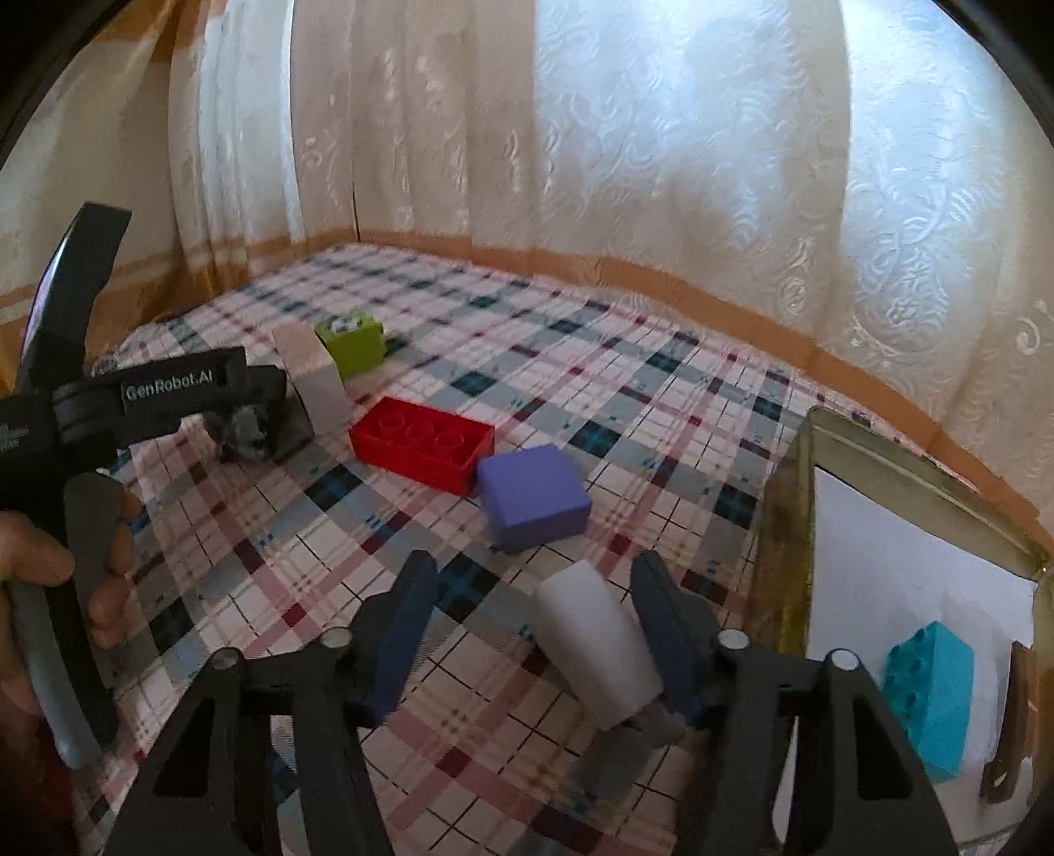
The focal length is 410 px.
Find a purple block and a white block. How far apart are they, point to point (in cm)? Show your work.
Purple block: pixel (534, 498), depth ≈ 16.0 cm
White block: pixel (600, 652), depth ≈ 9.8 cm
Difference across the image ≈ 4.0 cm
Depth difference = 16.0 - 9.8 = 6.2 cm
Straight-line distance = √(difference across the image² + depth difference²) = √(4.0² + 6.2²) = 7.4 cm
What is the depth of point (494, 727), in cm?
11.0
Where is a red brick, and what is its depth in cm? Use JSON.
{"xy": [422, 445], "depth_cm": 18.0}
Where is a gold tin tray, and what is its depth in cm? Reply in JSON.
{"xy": [791, 501], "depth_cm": 14.2}
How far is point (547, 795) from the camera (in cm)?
9.2
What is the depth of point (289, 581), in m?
0.141
